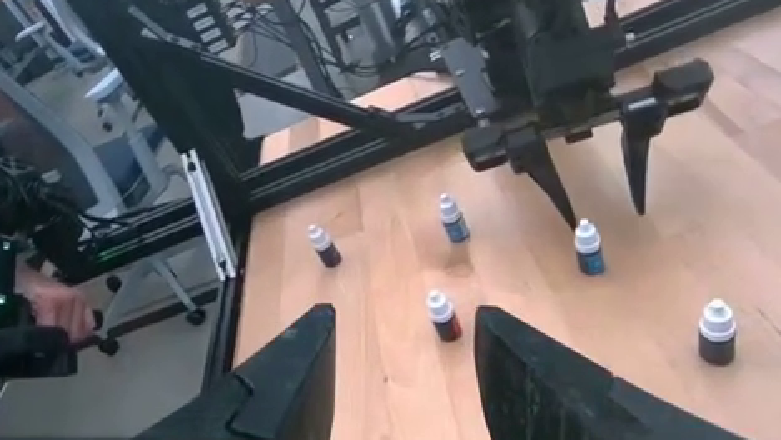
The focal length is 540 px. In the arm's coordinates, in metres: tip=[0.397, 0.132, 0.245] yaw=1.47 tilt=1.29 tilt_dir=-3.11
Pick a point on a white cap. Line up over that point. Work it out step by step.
White cap: at (718, 317)
Where the gripper would land: below the image
Error right in the image ≈ 0.119 m
Error up in the image ≈ 0.144 m
Image right, in the arm's axes = (cos(yaw), sin(yaw)) = (cos(1.47), sin(1.47)) = (0.101, 0.995)
Image up, in the arm's axes = (-sin(yaw), cos(yaw)) = (-0.995, 0.101)
Move = error right × image right + error up × image up = 0.119 × (0.101, 0.995) + 0.144 × (-0.995, 0.101) = (-0.131, 0.133) m
Target = tip + move = (0.397, 0.132) + (-0.131, 0.133) = (0.266, 0.265) m
Length of the move = √((-0.131)² + 0.133²) = 0.187 m
Lined up already (within 0.02 m)? 0.187 ≥ 0.02, so no
